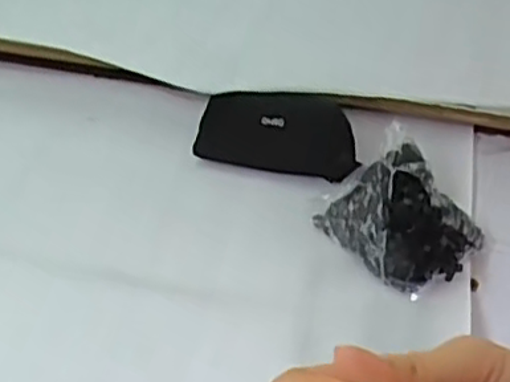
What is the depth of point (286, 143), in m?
0.858
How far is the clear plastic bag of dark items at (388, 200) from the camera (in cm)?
78.5
